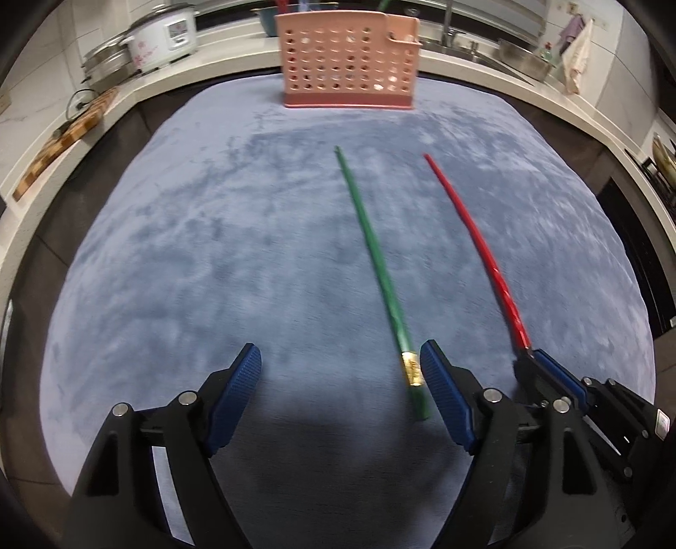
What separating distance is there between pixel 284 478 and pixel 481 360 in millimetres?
132

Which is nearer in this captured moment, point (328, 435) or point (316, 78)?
point (328, 435)

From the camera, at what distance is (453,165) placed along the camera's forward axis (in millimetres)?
227

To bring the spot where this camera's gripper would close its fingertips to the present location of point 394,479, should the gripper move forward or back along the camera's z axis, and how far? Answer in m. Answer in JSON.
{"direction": "back", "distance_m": 0.027}

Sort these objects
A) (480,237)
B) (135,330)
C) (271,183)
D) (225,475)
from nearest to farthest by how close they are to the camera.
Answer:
(225,475)
(135,330)
(480,237)
(271,183)

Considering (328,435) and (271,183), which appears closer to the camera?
(328,435)

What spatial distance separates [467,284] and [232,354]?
0.157m

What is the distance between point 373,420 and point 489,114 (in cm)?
45.8

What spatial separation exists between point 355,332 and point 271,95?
392 millimetres

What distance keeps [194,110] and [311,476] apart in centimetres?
50.8

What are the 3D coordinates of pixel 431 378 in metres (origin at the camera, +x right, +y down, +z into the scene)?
(0.041, 0.046, 0.103)

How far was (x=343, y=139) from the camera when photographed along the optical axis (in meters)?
0.248

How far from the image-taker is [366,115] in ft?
0.931

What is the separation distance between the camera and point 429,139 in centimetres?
25.1

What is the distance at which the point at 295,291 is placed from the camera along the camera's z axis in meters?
0.159

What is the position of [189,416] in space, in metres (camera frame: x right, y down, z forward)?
(-0.048, 0.046, 0.064)

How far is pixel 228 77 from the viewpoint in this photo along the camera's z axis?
418 millimetres

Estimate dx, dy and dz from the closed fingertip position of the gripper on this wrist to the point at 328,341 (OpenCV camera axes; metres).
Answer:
(-0.005, 0.003, 0.013)

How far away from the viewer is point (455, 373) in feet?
0.288

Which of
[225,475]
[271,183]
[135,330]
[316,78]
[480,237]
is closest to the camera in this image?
[225,475]

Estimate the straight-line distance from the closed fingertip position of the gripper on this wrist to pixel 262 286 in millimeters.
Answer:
62

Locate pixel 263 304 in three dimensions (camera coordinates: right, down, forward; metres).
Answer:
(-0.046, 0.018, 0.154)

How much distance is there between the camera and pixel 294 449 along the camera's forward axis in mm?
112

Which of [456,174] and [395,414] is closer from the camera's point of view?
[395,414]

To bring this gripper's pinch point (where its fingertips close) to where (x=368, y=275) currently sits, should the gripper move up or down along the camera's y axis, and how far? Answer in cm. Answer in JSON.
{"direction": "up", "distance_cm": 3.4}

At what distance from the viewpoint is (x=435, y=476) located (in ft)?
0.335

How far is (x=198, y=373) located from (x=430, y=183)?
23.1 centimetres
